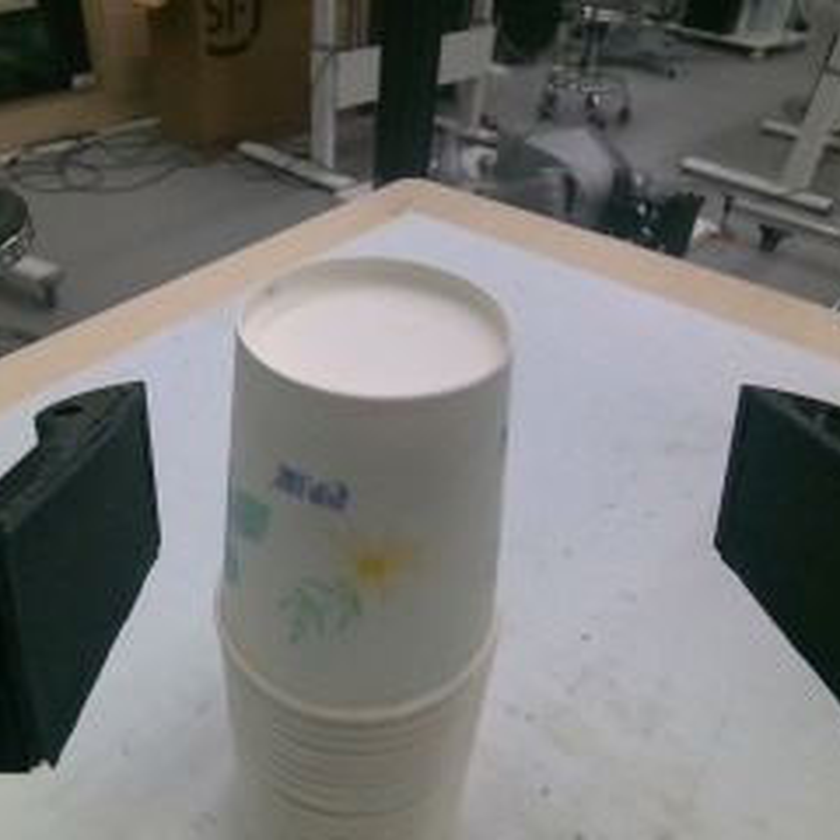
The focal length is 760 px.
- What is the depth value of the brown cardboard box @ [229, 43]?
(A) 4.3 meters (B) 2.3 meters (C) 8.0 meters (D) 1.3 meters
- B
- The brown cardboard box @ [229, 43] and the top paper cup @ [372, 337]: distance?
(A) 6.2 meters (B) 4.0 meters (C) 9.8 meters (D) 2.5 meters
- D
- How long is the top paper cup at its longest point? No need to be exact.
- 0.1 meters
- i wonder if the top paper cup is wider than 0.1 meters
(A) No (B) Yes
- A
